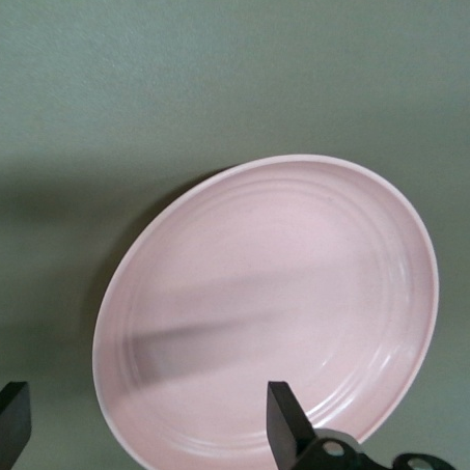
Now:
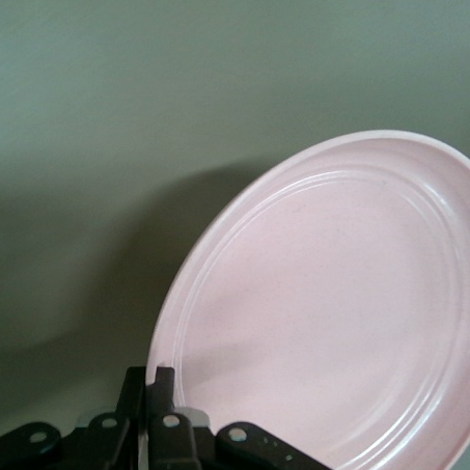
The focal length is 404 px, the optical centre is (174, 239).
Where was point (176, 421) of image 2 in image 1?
on the gripper
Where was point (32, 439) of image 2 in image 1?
on the gripper
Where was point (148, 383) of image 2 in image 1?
on the gripper
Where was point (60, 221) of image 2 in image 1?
[248, 118]
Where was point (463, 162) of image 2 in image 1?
moved
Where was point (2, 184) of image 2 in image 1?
[202, 69]
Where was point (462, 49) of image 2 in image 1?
out of view
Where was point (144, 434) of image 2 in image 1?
on the gripper
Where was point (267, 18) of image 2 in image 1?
out of view
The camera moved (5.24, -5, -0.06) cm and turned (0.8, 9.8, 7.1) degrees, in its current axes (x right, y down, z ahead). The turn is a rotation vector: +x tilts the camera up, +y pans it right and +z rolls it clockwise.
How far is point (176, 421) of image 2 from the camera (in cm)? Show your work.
In image 1: it moves with the camera, so can't triangulate
Depth by eye ≈ 11.7 cm
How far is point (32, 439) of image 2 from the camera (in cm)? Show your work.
In image 1: it moves with the camera, so can't triangulate
Depth by eye ≈ 10.7 cm
